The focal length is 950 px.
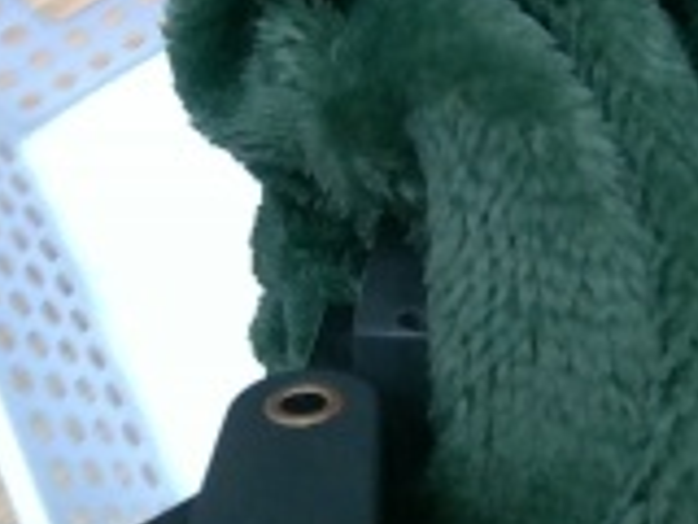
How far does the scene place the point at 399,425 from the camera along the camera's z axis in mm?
75

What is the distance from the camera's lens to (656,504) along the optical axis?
0.214 feet

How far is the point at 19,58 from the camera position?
327 mm

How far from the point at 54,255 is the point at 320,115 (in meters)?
0.259

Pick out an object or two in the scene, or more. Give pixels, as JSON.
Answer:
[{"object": "cloth", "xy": [595, 115]}]

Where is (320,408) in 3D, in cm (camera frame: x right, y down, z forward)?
(-0.2, 1.1, 7.5)

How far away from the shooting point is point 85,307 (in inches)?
12.86

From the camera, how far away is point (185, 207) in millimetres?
336

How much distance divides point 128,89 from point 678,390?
31.3cm

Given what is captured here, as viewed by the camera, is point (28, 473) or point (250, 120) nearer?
point (250, 120)

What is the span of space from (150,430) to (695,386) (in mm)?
268

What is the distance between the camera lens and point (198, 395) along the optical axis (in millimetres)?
318

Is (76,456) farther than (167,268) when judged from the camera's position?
No

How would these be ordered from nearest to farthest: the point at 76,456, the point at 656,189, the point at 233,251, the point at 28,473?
the point at 656,189, the point at 28,473, the point at 76,456, the point at 233,251

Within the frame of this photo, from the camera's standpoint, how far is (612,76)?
0.068m

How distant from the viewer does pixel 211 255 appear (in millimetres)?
329

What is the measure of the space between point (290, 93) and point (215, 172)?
25.1cm

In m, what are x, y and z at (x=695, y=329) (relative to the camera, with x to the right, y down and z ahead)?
(0.025, 0.005, 0.067)
